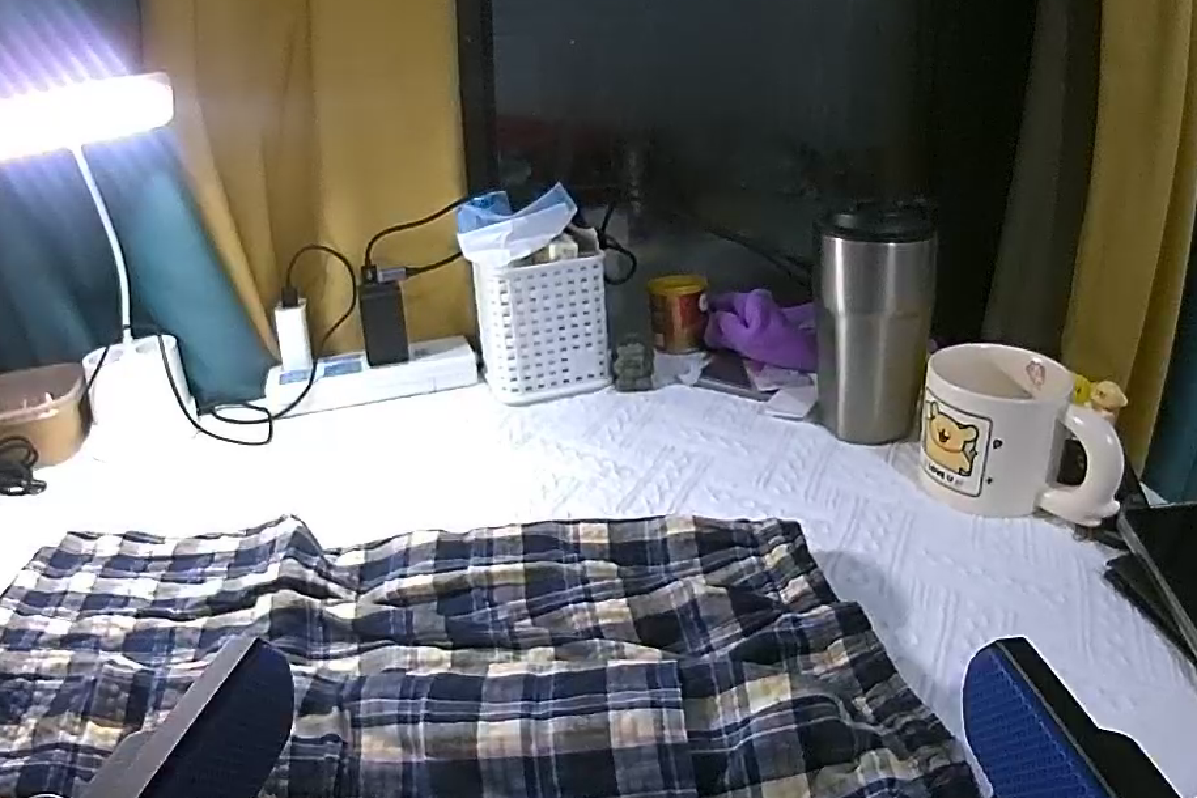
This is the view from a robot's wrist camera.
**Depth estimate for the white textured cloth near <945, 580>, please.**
Roughly 16.1in

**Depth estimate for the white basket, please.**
Roughly 24.8in

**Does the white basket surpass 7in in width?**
No

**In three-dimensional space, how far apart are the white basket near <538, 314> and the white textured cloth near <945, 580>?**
Roughly 14.5in

